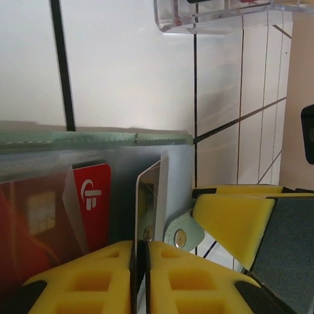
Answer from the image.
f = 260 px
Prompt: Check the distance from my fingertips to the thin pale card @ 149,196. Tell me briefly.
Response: The distance separating the thin pale card @ 149,196 from the fingertips is 23 millimetres.

